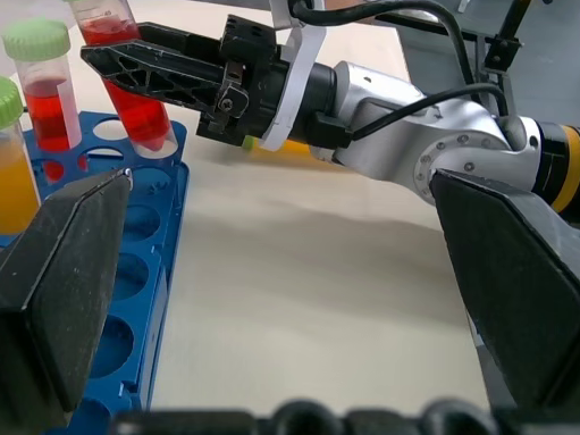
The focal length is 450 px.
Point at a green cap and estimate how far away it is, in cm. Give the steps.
Position in the image: (38, 40)
Endpoints: (4, 43), (68, 36)
Size in the image = sqrt((68 - 4)**2 + (43 - 36)**2) = 64 px
True size ~ 3.3 cm
Distance from the camera = focal length * true size / size in the image = 450 * 3.3 / 64 = 23.2 cm
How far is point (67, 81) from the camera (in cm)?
26.3
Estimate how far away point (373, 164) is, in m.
0.265
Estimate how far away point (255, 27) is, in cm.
23.6
